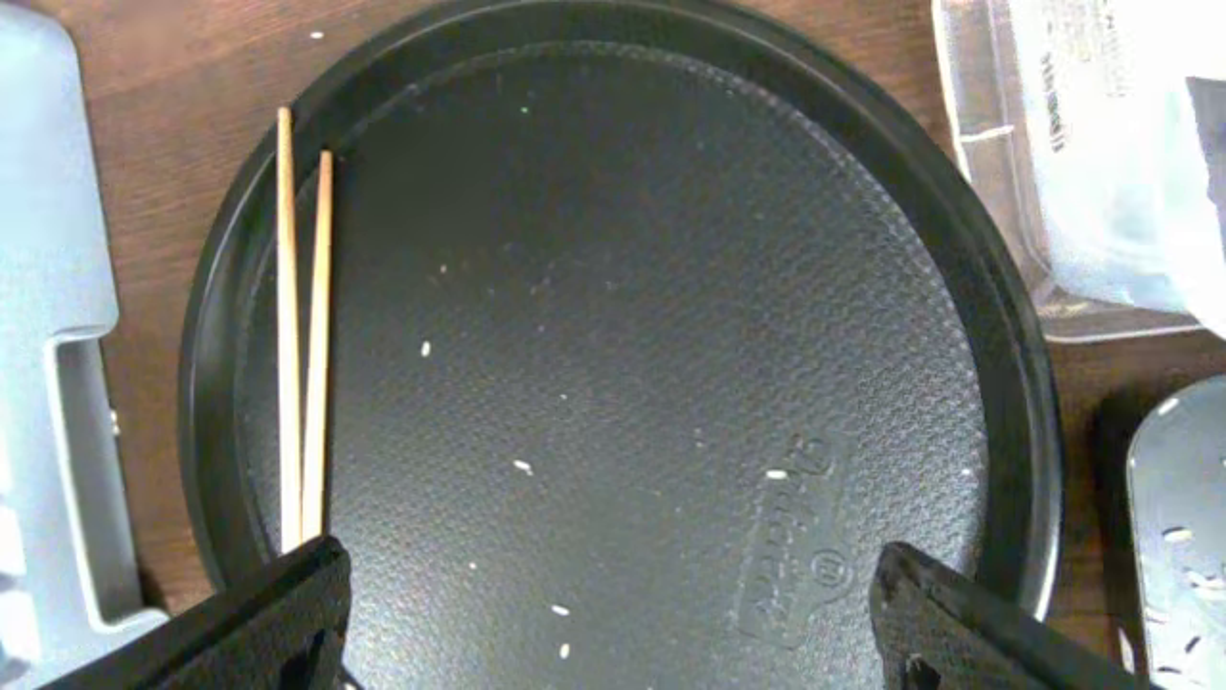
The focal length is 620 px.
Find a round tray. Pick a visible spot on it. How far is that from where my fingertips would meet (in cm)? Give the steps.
Where the fingertips would meet: pixel (606, 572), depth ≈ 9.5 cm
Round tray: pixel (692, 376), depth ≈ 23.8 cm
Forward = object depth - fingertip depth = 23.8 - 9.5 = 14.3 cm
Right of the fingertips ≈ 3.2 cm
Down from the fingertips ≈ -2.2 cm
Straight-line distance = sqrt(forward^2 + right^2 + down^2) = sqrt(14.3^2 + 3.2^2 + (-2.2)^2) = 14.8 cm
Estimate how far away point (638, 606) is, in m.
0.25
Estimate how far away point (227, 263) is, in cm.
28.9
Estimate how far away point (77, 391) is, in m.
0.32
